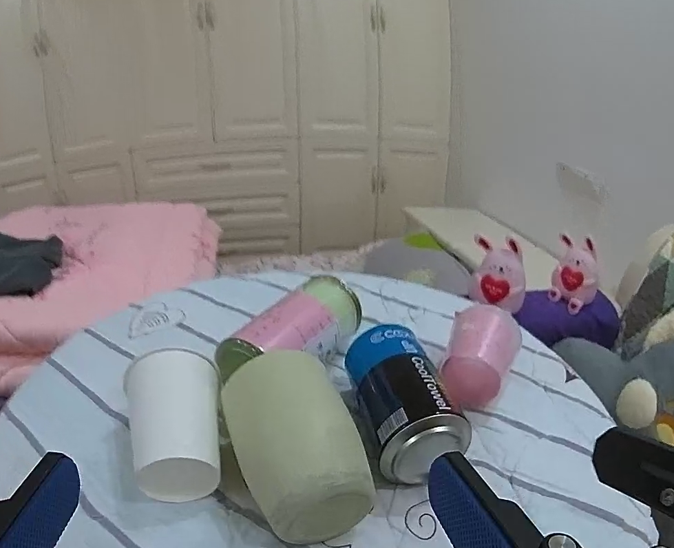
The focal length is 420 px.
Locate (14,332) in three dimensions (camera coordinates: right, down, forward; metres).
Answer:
(-0.658, 0.104, 0.687)

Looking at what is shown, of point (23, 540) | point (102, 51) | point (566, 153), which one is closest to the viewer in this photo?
point (23, 540)

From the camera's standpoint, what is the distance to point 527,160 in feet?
5.143

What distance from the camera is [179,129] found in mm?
1802

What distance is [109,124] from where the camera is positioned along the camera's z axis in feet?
5.571

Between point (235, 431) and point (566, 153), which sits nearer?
point (235, 431)

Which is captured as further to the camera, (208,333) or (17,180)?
(17,180)

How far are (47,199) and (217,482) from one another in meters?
2.078

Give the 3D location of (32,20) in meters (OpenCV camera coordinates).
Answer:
(-1.323, -1.297, 1.367)

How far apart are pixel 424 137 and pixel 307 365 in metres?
2.051

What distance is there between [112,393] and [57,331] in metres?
0.546

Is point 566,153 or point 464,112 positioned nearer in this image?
point 566,153

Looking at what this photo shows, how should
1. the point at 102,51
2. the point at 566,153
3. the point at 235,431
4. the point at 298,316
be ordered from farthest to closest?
the point at 102,51, the point at 566,153, the point at 298,316, the point at 235,431

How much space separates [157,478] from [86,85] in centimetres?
200.0

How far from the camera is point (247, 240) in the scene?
2.089 metres

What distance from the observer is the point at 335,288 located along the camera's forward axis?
388mm

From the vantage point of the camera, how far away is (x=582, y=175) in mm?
1266

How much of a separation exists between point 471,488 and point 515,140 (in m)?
1.808

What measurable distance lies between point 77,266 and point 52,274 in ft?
0.246

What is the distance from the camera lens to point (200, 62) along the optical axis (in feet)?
5.597

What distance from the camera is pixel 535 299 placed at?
84.4cm

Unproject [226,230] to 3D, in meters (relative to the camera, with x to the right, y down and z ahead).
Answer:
(-0.536, -0.219, 2.044)

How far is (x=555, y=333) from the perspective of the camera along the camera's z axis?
0.796 metres
